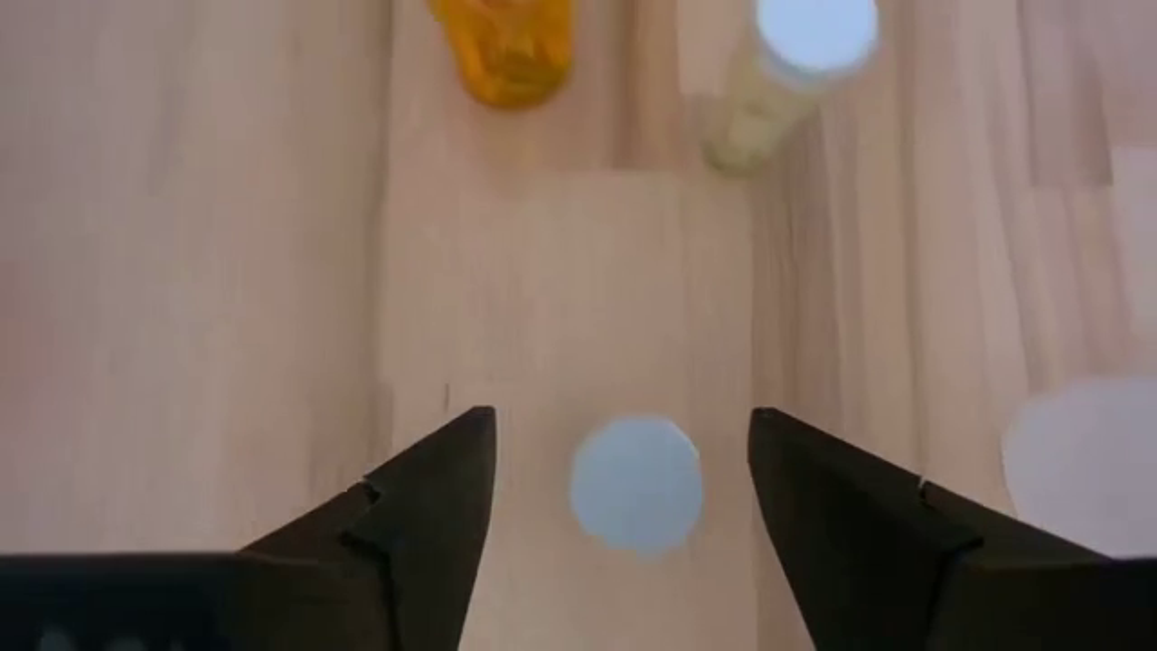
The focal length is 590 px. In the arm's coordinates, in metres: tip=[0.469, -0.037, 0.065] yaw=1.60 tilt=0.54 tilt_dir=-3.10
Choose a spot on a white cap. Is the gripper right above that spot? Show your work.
White cap: at (637, 487)
Going straight down, the gripper lands at: (631, 429)
Error right in the image ≈ 0.001 m
Error up in the image ≈ -0.011 m
Image right, in the arm's axes = (cos(yaw), sin(yaw)) = (cos(1.60), sin(1.60)) = (-0.029, 1.000)
Image up, in the arm's axes = (-sin(yaw), cos(yaw)) = (-1.000, -0.029)
Move = error right × image right + error up × image up = 0.001 × (-0.029, 1.000) + (-0.011) × (-1.000, -0.029) = (0.011, 0.001) m
Target = tip + move = (0.469, -0.037) + (0.011, 0.001) = (0.480, -0.036) m
Length of the move = √(0.011² + 0.001²) = 0.011 m
Lined up (within 0.02 m)? 0.011 < 0.02, so yes
